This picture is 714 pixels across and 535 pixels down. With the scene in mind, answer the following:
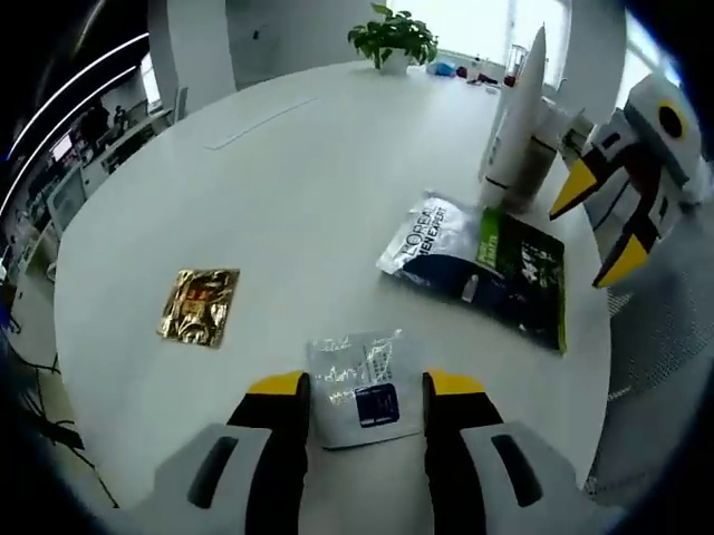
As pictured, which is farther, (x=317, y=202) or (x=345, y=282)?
(x=317, y=202)

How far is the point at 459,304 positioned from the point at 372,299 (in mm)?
59

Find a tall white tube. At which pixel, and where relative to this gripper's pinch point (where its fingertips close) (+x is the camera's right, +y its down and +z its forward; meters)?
[515,123], offset (0.119, -0.160, 0.002)

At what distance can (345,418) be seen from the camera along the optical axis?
0.355 feet

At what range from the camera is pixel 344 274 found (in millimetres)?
163

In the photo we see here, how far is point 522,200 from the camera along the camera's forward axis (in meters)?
0.19

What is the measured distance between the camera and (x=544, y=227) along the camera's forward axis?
195 millimetres

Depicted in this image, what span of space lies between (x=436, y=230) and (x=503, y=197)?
0.08m

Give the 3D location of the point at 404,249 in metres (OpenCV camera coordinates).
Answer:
(0.031, -0.014, 0.172)

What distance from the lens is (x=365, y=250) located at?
6.92 inches

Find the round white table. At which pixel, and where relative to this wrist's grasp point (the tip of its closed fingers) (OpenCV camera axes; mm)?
[223,202], offset (-148, -121, 93)

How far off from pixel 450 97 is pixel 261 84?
795mm

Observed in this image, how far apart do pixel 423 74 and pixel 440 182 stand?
1011 mm

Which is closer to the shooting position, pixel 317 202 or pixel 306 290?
pixel 306 290

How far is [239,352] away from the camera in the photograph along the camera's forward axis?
12.9 centimetres

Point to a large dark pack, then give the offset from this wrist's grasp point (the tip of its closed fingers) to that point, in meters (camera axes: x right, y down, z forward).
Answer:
[481,268], offset (0.090, -0.050, 0.034)

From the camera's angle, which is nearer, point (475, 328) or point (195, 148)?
point (475, 328)

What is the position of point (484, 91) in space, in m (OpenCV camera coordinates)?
(0.507, -0.728, 0.679)

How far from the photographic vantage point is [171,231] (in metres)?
0.20

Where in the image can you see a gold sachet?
[200, 304]

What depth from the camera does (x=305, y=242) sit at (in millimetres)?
181

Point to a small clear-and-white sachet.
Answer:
(357,386)
